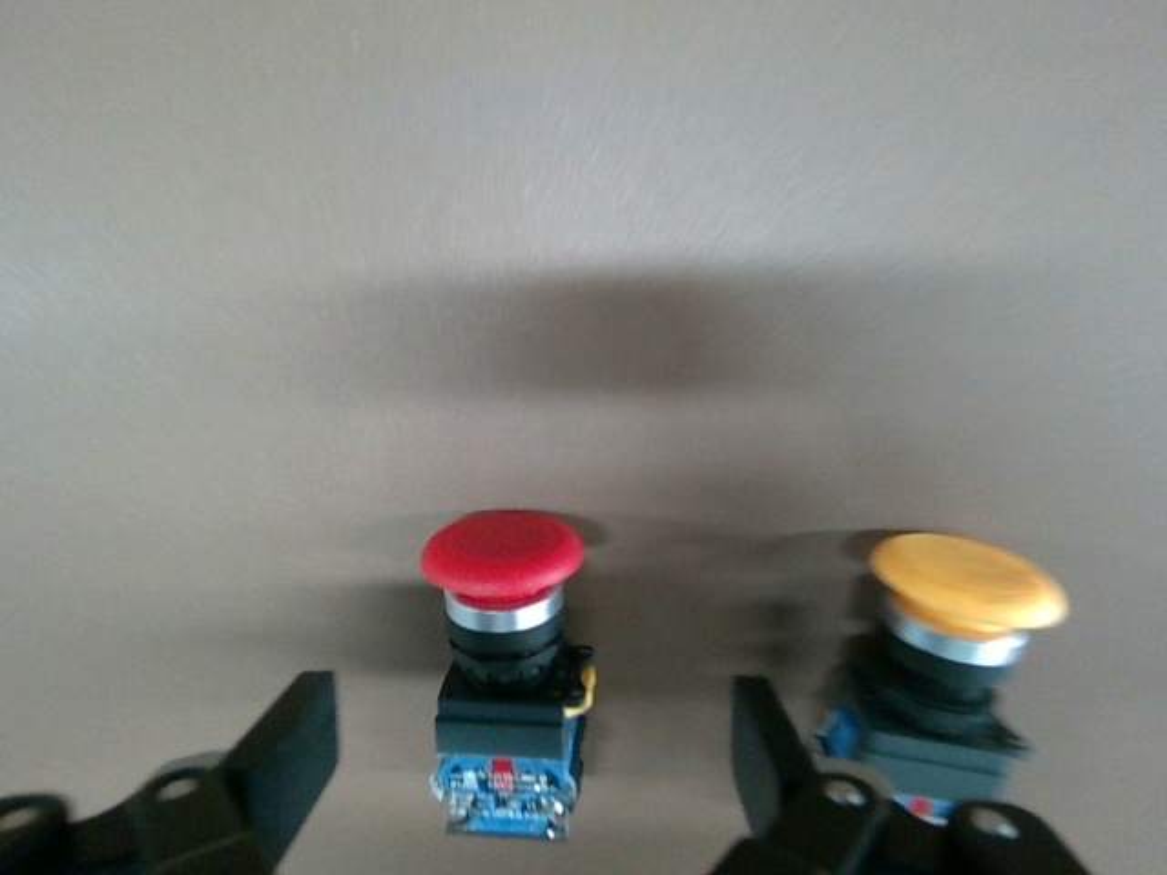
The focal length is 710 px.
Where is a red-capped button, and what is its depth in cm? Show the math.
Position in the image: (500, 560)
Edge pixels: (422, 560), (582, 560)
Span in the image = 582 − 422 = 160 px
Physical span ≈ 3.8 cm
Depth = focal length × physical span / span in the image = 710 × 3.8 / 160 = 16.9 cm
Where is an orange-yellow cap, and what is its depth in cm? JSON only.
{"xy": [970, 591], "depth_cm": 15.5}
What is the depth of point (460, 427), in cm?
18.4
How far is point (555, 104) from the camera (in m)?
0.164
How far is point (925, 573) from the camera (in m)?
0.160
